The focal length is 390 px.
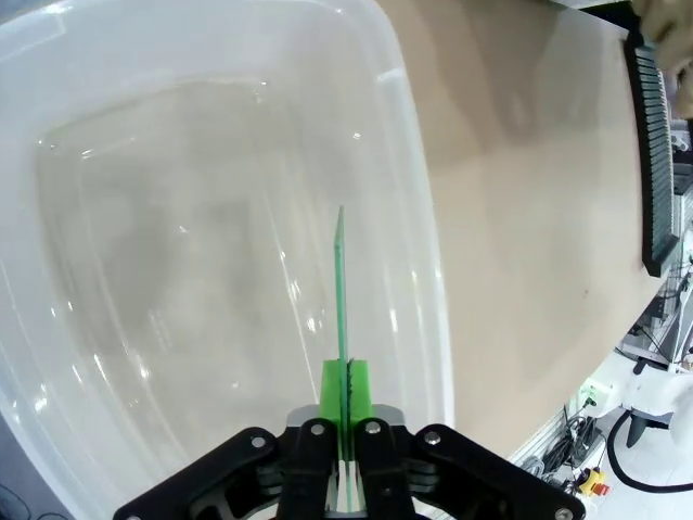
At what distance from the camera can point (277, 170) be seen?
0.25 metres

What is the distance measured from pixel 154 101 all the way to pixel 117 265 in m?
0.10

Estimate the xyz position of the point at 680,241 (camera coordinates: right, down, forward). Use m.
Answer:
(0.771, -0.045, 0.665)

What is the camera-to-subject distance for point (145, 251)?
213 mm

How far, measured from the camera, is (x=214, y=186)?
228 millimetres

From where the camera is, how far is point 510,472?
0.09 meters

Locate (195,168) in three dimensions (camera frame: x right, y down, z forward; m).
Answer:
(-0.091, -0.055, 0.220)

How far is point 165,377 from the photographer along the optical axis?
230mm

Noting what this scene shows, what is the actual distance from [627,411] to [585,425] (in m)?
0.14

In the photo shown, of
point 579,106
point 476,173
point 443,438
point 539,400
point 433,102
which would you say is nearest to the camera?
point 443,438

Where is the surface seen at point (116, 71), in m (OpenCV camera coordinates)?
(-0.136, -0.112, 0.184)

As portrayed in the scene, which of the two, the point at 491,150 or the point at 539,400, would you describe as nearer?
the point at 491,150

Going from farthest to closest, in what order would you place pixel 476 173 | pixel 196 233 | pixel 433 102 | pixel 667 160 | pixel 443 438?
1. pixel 667 160
2. pixel 476 173
3. pixel 433 102
4. pixel 196 233
5. pixel 443 438

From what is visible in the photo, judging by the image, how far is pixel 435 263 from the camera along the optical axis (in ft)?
0.64

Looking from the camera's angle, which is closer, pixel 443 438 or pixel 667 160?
pixel 443 438

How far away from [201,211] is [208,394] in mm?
124

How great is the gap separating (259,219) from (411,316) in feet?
0.51

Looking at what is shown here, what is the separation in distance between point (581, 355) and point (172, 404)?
0.58 meters

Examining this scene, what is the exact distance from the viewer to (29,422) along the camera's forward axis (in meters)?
0.18

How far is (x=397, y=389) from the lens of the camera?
13.10 inches

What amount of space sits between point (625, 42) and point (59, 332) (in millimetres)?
859

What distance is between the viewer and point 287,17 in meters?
0.23

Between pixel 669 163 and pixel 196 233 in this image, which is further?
pixel 669 163
